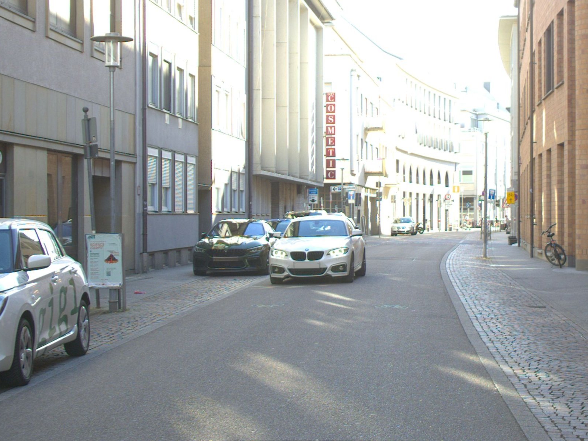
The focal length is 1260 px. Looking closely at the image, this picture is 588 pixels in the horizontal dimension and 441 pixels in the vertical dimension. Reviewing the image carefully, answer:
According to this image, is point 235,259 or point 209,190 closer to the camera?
point 235,259

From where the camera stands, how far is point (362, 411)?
941 centimetres

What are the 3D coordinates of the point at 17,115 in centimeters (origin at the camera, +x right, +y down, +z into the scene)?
(-480, -181, 2194)

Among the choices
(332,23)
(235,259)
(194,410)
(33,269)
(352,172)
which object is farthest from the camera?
(352,172)

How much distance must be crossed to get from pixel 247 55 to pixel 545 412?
36.5 m

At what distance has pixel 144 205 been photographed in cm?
3058

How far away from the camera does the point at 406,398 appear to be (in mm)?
9950

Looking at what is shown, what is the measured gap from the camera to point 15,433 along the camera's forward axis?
853 centimetres

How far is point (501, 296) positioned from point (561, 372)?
10.4 m

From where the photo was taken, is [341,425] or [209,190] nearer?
[341,425]

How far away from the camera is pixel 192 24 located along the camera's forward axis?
1406 inches

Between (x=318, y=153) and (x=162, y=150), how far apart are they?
3011cm

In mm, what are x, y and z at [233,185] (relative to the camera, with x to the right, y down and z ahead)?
(-2031, -1178, 42204)

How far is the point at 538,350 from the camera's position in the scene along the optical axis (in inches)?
552

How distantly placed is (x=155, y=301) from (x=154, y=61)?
10864 mm

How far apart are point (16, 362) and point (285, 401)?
252cm

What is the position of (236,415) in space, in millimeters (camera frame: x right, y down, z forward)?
(-413, 1394, 9101)

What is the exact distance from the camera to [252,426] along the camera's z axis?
8615mm

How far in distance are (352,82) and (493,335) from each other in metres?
64.9

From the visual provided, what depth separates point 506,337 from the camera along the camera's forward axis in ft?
50.4

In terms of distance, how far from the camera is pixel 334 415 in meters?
9.08

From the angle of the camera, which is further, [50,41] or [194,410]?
[50,41]

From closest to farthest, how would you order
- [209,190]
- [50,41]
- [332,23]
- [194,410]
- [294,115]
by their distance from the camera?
[194,410] < [50,41] < [209,190] < [294,115] < [332,23]
